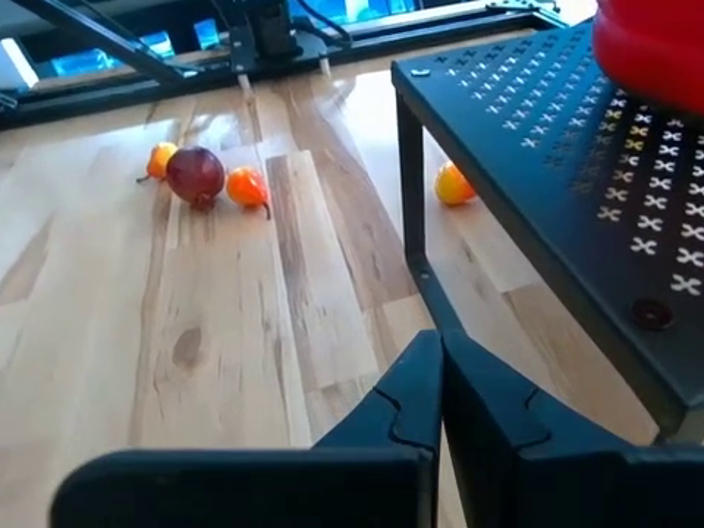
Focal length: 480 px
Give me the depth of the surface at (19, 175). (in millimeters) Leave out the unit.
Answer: 530
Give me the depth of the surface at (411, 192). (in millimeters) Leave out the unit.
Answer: 294
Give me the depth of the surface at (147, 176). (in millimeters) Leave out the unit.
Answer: 485
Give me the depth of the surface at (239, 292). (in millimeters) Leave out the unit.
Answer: 340
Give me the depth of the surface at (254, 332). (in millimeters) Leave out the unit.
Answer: 309
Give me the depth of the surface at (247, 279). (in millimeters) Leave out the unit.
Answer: 348
